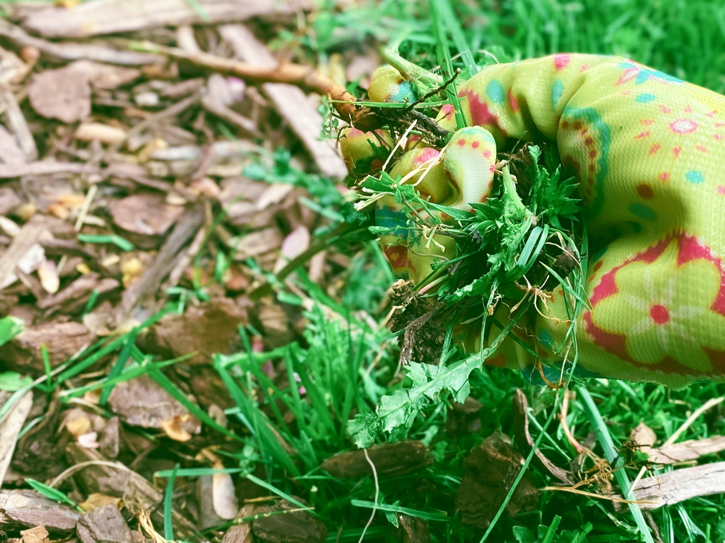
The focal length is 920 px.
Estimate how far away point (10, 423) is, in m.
0.340
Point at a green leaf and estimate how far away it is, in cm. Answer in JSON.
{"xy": [418, 394], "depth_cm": 26.3}
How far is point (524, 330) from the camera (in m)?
0.283
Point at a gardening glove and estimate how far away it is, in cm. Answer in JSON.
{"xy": [655, 215], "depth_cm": 26.3}
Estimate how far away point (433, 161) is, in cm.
27.7
